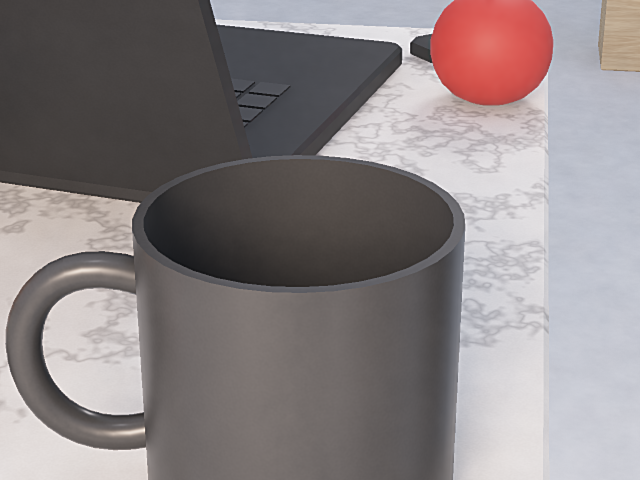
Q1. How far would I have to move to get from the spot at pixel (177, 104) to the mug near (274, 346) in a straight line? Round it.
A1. 22 cm

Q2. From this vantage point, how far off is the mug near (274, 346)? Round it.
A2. 33 cm

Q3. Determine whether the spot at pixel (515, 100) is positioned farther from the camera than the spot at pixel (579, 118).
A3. no

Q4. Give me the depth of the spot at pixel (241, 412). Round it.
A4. 34 cm

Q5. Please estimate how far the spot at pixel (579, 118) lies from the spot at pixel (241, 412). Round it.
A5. 256 cm

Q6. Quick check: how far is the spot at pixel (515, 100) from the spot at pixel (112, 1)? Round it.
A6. 26 cm

